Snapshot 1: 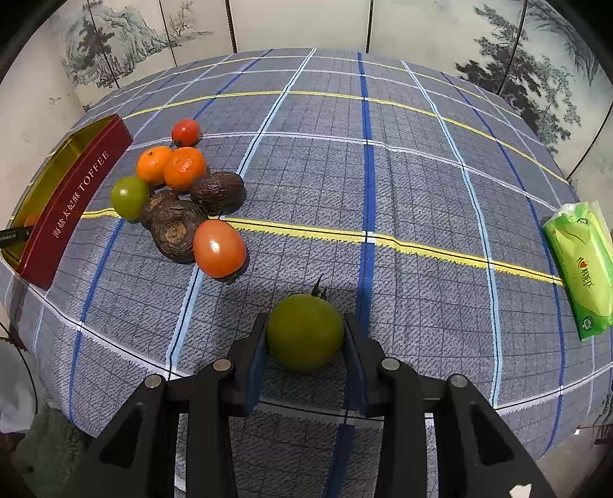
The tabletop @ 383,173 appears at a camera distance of 18 centimetres.
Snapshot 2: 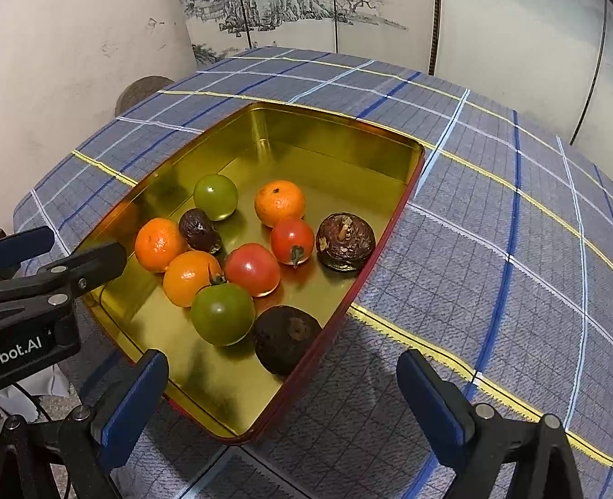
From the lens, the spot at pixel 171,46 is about 124 centimetres away.
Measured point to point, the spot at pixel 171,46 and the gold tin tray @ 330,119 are 174 centimetres apart.
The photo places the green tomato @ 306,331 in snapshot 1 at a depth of 10 centimetres.
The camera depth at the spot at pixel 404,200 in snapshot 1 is 17 centimetres.
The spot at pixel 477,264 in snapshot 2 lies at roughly 19 centimetres from the camera.
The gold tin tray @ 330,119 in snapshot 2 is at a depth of 23 centimetres.
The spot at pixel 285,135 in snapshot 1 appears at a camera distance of 20 centimetres.
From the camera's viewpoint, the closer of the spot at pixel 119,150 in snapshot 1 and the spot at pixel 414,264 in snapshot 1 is the spot at pixel 414,264 in snapshot 1.
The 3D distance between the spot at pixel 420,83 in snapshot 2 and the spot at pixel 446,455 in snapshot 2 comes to 53 centimetres.
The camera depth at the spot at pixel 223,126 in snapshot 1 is 22 centimetres.
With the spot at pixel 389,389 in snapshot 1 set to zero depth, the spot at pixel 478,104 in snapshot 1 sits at 22 centimetres.
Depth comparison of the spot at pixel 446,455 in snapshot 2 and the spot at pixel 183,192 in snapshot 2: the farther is the spot at pixel 183,192 in snapshot 2.
